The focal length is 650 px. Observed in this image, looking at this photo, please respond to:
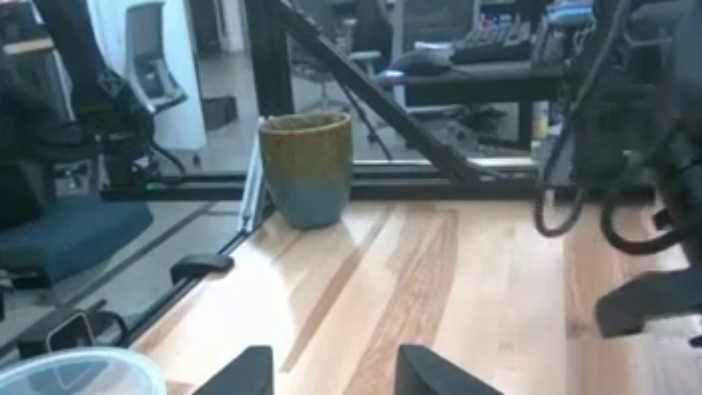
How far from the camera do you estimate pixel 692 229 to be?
0.375m

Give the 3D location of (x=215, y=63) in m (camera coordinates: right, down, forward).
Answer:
(-0.983, -0.964, 4.717)

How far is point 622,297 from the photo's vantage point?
348mm

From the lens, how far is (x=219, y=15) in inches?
184.50

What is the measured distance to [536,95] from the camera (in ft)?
3.899

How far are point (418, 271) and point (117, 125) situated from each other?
452mm

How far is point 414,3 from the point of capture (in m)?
3.147

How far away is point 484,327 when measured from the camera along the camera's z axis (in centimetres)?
48.7

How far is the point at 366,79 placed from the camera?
772mm

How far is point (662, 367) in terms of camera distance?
0.426 m

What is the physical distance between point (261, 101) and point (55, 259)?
3.518 ft

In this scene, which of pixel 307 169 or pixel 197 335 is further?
pixel 307 169

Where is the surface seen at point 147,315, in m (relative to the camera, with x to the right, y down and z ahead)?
(-0.175, 0.101, 0.540)

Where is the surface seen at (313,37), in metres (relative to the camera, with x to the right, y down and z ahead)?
(-0.045, -0.183, 0.770)

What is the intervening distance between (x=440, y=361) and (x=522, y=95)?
3.800 feet

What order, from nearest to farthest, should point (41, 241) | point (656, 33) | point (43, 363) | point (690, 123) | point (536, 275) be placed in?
point (43, 363) < point (690, 123) < point (656, 33) < point (536, 275) < point (41, 241)

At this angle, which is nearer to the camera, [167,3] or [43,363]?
[43,363]

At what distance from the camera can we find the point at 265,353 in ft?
0.323

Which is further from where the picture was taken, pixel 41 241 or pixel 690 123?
pixel 41 241

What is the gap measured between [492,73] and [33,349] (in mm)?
1009

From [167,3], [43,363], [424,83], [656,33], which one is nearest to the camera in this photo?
[43,363]

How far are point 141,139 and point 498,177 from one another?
465 mm

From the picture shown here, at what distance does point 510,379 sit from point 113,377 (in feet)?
0.816
